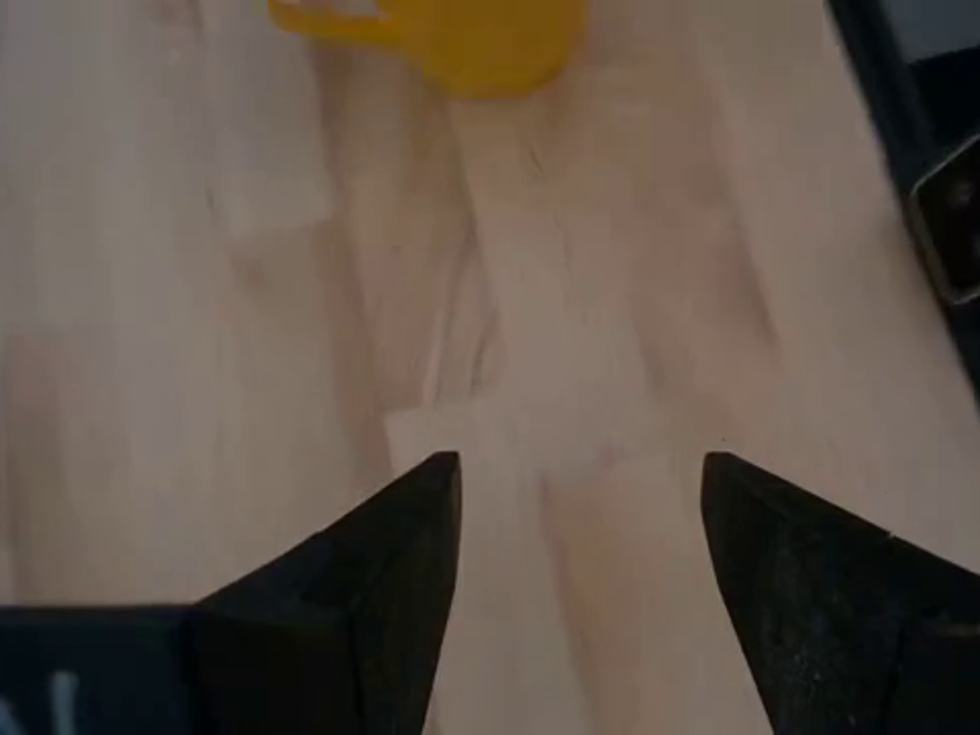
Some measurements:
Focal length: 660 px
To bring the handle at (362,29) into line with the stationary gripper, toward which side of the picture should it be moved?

right

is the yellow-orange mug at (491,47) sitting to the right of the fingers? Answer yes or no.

no

